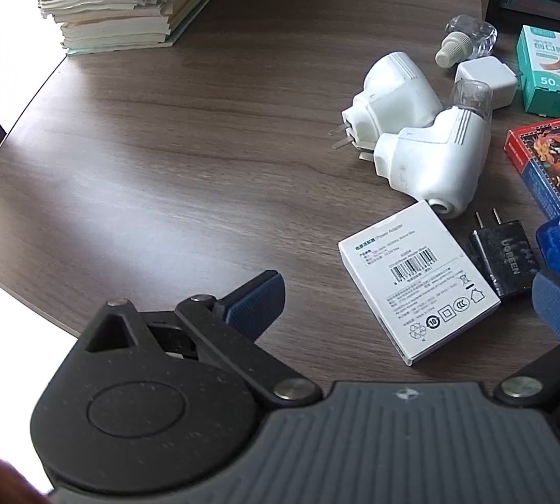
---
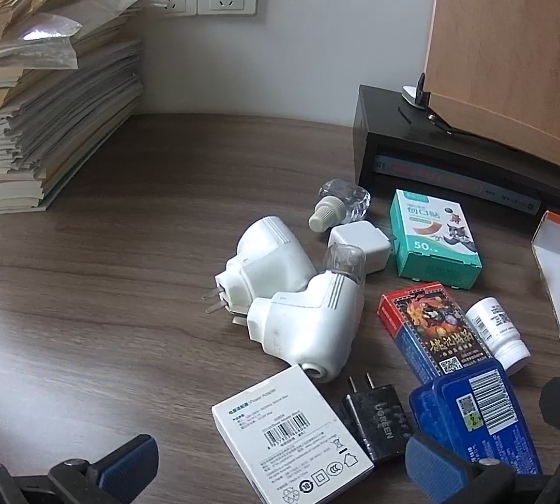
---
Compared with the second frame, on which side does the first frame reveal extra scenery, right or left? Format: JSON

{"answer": "left"}

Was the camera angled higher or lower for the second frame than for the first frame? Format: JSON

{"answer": "higher"}

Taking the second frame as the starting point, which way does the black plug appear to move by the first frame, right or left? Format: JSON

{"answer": "right"}

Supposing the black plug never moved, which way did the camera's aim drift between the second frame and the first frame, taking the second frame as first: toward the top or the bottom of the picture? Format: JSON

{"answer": "the bottom"}

